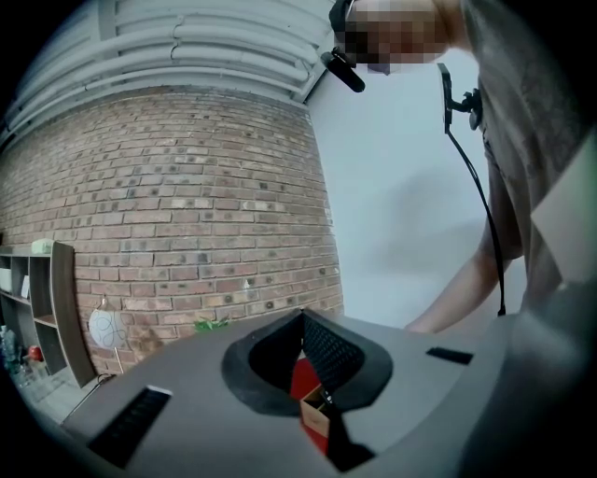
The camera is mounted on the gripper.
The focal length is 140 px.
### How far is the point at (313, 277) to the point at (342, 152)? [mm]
I get 770 millimeters.

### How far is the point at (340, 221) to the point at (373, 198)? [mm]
I get 240 millimeters.

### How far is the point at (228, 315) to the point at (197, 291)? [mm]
I get 157 millimeters.

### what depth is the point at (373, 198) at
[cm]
About 62.5 centimeters from the camera.

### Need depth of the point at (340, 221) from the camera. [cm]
Approximately 81.4 centimeters.

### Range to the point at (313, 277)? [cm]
Estimated at 73.1 centimeters.

